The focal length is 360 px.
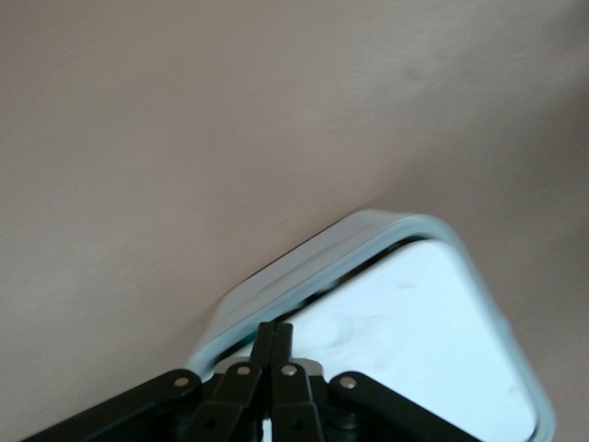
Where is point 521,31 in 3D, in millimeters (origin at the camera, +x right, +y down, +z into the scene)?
(175, -151, 276)

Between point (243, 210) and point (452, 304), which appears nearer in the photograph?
point (452, 304)

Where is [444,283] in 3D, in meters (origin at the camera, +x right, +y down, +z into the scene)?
(0.068, 0.027, 0.164)

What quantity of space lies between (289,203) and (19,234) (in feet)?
0.679

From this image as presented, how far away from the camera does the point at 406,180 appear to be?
11.14 inches

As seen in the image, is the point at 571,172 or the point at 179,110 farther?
the point at 571,172

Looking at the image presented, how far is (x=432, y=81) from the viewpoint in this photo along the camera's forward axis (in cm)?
27.6

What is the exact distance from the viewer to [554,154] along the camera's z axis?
11.35 inches

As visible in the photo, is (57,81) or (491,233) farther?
(491,233)

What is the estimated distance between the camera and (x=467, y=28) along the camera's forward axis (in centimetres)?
27.3

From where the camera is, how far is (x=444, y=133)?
281mm

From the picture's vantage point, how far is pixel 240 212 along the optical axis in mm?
278

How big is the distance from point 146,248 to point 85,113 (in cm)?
10.9

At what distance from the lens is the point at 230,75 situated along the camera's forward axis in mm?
266

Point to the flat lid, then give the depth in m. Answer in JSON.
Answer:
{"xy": [414, 342], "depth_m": 0.165}

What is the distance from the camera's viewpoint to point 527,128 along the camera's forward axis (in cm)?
28.4

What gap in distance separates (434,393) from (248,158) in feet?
0.646

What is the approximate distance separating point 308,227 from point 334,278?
11.8 cm
